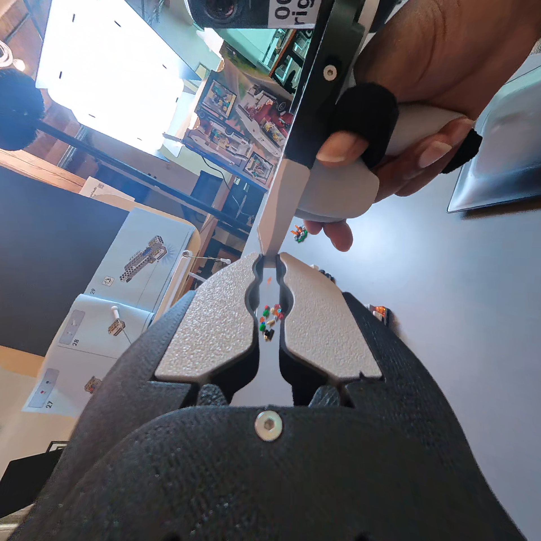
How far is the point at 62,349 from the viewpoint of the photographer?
14.34 inches

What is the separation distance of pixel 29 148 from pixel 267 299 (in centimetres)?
468.3

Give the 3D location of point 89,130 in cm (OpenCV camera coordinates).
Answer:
(-283.3, -218.8, 355.7)

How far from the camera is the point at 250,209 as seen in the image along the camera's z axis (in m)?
2.416

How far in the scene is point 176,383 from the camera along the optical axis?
0.062 m

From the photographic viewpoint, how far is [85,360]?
1.203 feet

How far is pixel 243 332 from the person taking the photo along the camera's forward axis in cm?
7.7

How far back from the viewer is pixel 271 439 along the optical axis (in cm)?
5.0

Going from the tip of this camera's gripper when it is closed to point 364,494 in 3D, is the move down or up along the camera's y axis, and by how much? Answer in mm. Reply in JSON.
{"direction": "down", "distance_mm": 49}

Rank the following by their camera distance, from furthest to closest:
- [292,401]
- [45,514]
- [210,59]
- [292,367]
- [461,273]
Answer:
[210,59]
[292,401]
[461,273]
[292,367]
[45,514]

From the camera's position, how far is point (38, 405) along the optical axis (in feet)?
1.124

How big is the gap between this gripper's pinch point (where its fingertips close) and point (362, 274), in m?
0.144

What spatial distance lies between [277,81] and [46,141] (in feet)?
11.850

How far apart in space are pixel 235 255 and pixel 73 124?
12.580ft

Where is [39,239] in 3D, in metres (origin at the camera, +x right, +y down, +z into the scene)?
(-0.417, -0.056, 0.410)

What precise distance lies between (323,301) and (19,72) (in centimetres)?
189.7

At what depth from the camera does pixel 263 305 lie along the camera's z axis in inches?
16.68

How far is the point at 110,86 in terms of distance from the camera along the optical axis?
1.741 feet

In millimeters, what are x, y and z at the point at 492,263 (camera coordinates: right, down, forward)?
(149, -4, 152)

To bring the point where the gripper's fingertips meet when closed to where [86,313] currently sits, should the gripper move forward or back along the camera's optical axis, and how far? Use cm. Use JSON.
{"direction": "forward", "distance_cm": 23.9}

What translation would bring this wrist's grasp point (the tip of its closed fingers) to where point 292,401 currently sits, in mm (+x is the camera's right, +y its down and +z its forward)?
(26, 160, 118)

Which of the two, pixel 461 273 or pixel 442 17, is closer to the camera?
pixel 442 17

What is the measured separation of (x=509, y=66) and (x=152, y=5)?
22.145ft

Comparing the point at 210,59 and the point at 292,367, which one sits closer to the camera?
the point at 292,367

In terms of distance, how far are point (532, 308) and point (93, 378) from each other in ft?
1.695

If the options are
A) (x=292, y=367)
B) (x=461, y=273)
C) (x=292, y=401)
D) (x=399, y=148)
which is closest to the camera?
(x=292, y=367)

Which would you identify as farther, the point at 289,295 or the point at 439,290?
the point at 439,290
